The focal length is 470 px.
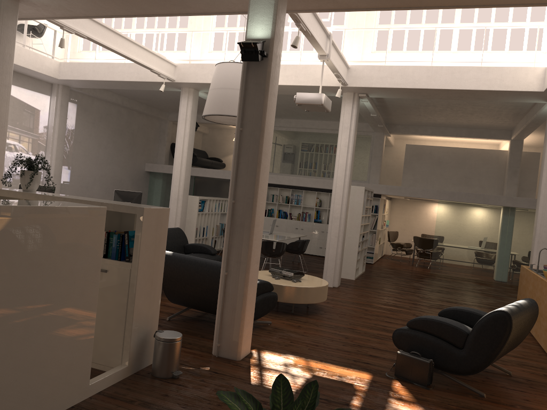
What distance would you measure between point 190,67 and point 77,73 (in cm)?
378

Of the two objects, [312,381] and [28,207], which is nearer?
[312,381]

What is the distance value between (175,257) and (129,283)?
2050mm

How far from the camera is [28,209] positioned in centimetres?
379

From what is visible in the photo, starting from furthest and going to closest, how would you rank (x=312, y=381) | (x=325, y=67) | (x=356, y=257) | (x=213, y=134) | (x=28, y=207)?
(x=213, y=134) > (x=356, y=257) > (x=325, y=67) > (x=28, y=207) > (x=312, y=381)

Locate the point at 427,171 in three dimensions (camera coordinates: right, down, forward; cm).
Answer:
(588, -129, 1807)

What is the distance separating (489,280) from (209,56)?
11.9m

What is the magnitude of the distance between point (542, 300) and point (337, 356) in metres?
4.48

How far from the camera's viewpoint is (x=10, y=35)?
25.8 ft

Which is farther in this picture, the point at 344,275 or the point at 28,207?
the point at 344,275

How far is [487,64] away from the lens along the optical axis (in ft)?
37.4

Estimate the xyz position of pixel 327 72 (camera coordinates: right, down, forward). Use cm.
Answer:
(132, -324, 1156)

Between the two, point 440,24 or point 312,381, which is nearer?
point 312,381

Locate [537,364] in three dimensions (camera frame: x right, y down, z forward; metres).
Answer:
(4.14, 2.50, 7.42)

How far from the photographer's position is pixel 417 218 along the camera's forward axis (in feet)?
70.3

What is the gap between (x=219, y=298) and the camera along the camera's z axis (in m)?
6.26

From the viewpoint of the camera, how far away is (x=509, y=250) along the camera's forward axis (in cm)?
1616

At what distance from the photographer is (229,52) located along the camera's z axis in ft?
44.9

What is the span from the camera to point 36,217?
3870 mm

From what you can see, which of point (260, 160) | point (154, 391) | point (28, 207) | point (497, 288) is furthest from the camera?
point (497, 288)

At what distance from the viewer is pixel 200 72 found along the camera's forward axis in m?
12.7

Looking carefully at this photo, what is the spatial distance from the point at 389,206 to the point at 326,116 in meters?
5.89

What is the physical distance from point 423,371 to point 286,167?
46.2ft
